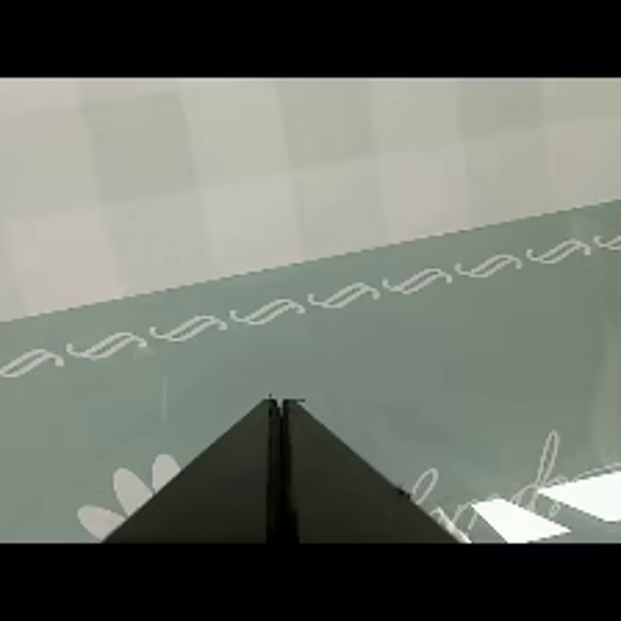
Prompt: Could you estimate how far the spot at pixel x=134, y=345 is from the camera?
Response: About 11.2 in.

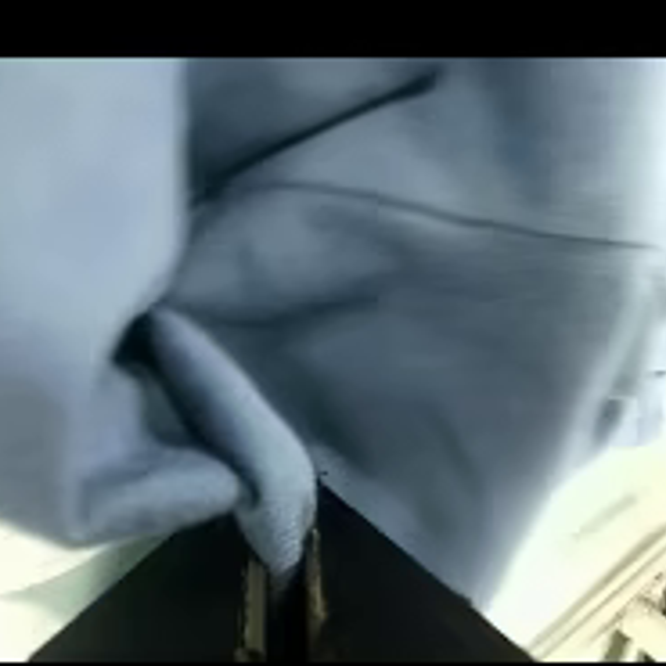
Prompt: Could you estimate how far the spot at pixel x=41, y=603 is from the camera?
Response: About 6.8 in.

